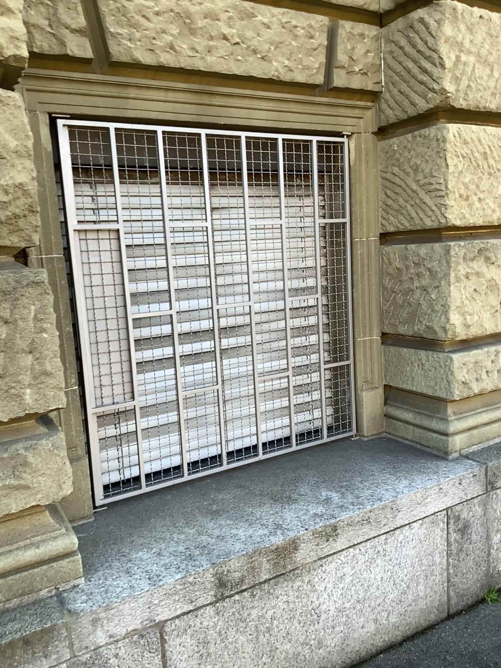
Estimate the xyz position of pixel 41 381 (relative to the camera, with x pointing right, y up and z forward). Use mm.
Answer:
(-606, -158, 1614)

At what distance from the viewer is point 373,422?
114 inches

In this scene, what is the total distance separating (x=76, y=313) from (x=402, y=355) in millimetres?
1573

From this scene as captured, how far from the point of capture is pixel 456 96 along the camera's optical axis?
244 cm

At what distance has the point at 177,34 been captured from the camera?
212cm

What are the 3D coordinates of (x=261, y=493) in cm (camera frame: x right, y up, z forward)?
(5, -69, 229)

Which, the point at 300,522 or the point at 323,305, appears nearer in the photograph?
the point at 300,522

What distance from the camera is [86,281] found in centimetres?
213

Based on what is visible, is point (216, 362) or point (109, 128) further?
point (216, 362)

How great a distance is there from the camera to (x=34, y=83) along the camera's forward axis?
196 cm

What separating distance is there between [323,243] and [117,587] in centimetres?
185

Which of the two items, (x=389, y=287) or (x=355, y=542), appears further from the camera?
(x=389, y=287)

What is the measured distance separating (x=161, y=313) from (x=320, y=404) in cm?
104

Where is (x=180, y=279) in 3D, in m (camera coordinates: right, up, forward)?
(-0.31, 0.22, 2.51)

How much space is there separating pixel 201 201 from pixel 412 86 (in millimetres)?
1070

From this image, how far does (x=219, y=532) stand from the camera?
1988mm

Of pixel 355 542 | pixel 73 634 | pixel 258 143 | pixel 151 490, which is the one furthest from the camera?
pixel 258 143

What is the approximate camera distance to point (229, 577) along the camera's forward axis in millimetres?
1853

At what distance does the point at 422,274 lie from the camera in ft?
8.42

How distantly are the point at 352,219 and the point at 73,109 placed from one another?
142 centimetres

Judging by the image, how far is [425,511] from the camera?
231 centimetres

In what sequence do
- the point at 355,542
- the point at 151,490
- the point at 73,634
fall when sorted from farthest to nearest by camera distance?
the point at 151,490 → the point at 355,542 → the point at 73,634

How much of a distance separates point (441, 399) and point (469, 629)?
38.1 inches
